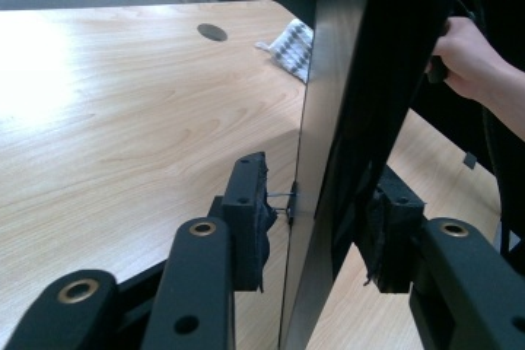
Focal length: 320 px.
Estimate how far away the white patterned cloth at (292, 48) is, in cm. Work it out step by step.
Real span ≈ 7.1 cm
Endpoints: (279, 65), (309, 29)
Span in the image = √((309 - 279)² + (65 - 29)²) = 47 px
Distance from the camera = focal length × real span / span in the image = 320 × 7.1 / 47 = 48.3 cm
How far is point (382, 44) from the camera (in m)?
0.057
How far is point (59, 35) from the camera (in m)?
0.370
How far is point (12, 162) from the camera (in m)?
0.257
